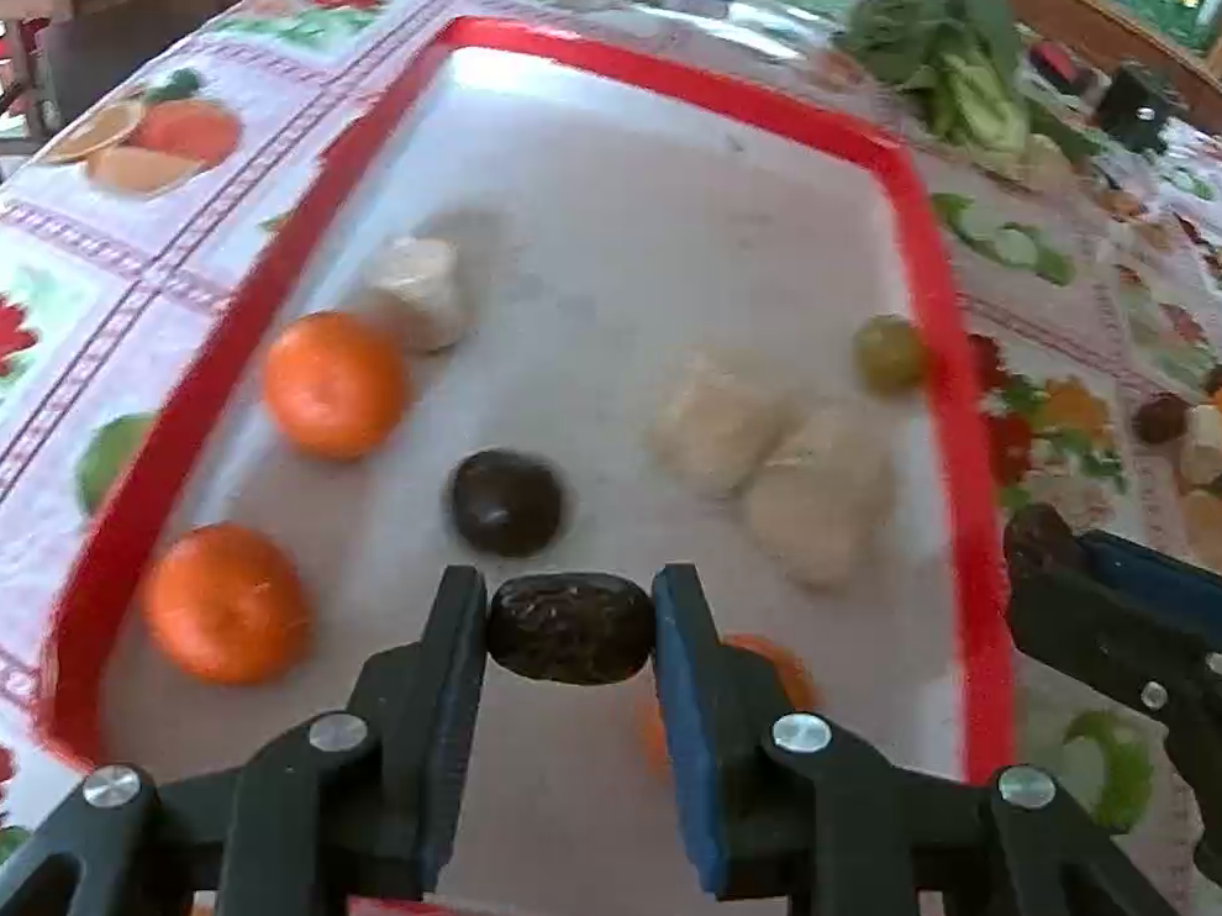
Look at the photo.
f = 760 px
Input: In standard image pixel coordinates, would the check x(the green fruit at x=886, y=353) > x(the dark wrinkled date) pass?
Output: Yes.
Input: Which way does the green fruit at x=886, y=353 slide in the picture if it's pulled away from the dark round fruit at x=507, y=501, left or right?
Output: Right.
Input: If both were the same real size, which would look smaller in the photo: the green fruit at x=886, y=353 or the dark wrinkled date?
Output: The green fruit.
